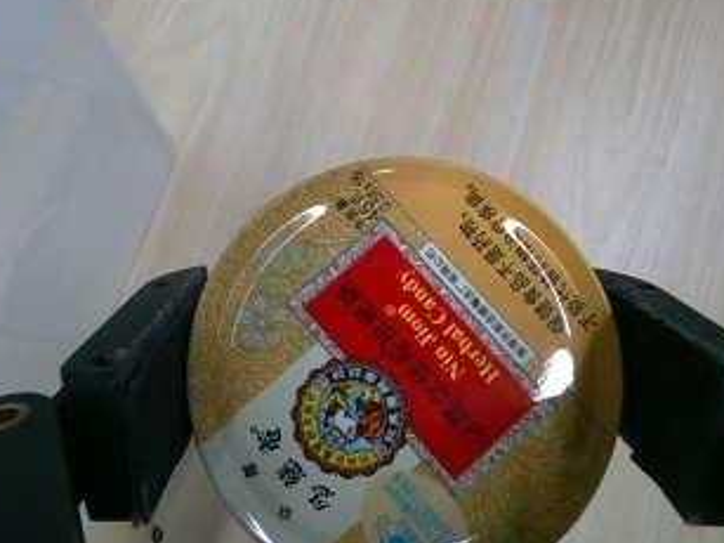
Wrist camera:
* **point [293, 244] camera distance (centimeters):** 8.0
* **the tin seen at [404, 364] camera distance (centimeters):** 7.8
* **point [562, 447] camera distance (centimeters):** 7.8
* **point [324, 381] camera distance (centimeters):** 7.8
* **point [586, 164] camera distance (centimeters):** 20.0
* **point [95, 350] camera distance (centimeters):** 6.8
